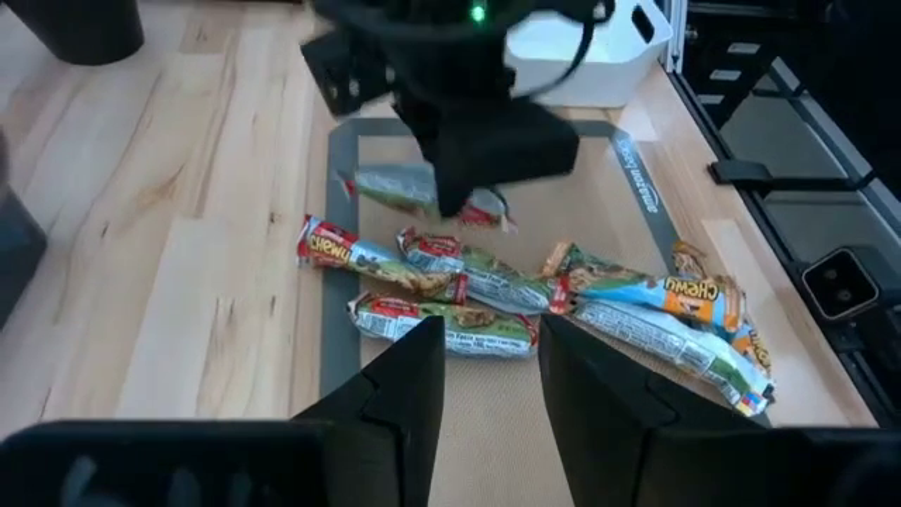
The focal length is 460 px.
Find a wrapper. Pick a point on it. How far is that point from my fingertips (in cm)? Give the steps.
Where the fingertips would meet: at (496, 338), depth ≈ 11.0 cm
Wrapper: at (330, 247), depth ≈ 31.0 cm
Ahead = object depth - fingertip depth = 31.0 - 11.0 = 20.0 cm
Right of the fingertips ≈ -9.4 cm
Down from the fingertips ≈ -2.7 cm
Straight-line distance = sqrt(ahead^2 + right^2 + down^2) = sqrt(20.0^2 + (-9.4)^2 + (-2.7)^2) = 22.3 cm
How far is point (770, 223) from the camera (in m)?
0.414
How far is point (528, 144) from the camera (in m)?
0.206
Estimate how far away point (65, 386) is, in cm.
27.1
